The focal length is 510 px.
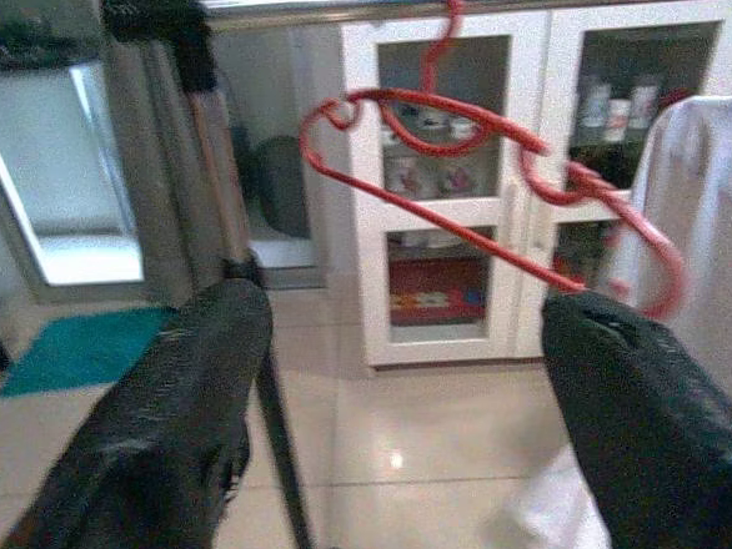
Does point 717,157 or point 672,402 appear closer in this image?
point 672,402

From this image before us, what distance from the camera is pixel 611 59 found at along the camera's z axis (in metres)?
0.89

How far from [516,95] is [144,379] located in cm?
94.4

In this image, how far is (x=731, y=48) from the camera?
0.86 meters

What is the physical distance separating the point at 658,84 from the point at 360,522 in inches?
39.05

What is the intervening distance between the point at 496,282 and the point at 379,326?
0.29m

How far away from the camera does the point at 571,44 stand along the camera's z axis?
0.85 metres

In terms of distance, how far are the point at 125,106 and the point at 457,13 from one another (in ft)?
3.56

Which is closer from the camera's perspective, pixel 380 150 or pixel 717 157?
pixel 717 157

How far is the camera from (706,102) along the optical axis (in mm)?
400

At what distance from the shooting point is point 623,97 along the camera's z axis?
0.97m

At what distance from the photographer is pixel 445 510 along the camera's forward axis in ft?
3.23

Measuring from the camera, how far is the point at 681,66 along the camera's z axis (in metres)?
0.90

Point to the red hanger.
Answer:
(492, 121)

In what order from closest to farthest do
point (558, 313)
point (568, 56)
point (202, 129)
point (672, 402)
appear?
point (672, 402)
point (558, 313)
point (202, 129)
point (568, 56)

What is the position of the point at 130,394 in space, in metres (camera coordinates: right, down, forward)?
(-0.030, 0.016, 0.066)

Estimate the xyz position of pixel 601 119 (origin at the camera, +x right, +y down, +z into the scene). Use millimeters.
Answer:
(451, -298, 973)

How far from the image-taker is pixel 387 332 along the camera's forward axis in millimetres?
1211
